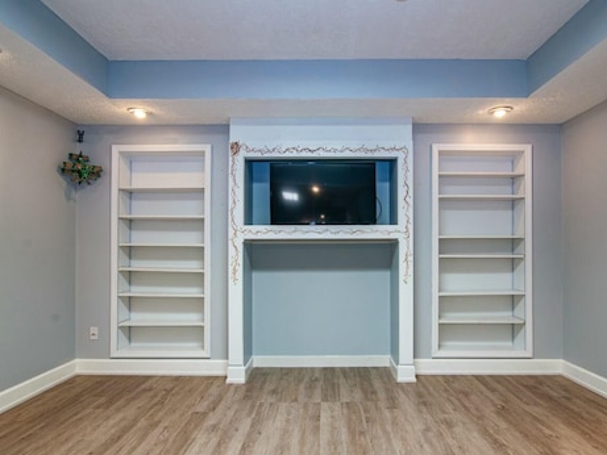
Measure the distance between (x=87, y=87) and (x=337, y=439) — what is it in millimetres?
3048

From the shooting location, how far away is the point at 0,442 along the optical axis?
2350mm

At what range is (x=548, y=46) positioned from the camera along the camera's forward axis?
8.23 ft

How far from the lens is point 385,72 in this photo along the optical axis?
286 cm

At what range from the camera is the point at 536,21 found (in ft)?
7.60

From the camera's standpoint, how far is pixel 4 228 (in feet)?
9.40

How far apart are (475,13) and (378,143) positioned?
1237 mm

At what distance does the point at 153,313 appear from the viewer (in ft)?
12.1

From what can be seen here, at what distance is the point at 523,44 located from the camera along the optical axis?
8.47 feet

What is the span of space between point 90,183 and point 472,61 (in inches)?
140

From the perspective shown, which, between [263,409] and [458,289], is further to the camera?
[458,289]

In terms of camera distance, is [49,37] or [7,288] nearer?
[49,37]

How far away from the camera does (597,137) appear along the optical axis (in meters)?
2.91

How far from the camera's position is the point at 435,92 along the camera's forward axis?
283cm

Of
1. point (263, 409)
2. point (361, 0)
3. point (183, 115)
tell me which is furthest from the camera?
point (183, 115)

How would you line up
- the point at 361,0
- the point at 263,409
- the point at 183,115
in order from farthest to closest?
1. the point at 183,115
2. the point at 263,409
3. the point at 361,0

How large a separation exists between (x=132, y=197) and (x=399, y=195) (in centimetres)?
264

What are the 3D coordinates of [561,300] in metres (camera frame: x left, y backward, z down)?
(-2.49, -3.30, 0.71)

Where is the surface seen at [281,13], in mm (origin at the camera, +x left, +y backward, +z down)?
(131, -2336, -1341)

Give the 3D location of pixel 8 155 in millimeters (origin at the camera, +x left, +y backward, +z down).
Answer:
(2224, -2924, -538)

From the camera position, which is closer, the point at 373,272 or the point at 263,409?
the point at 263,409

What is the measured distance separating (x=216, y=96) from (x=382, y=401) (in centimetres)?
274

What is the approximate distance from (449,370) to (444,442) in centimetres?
126
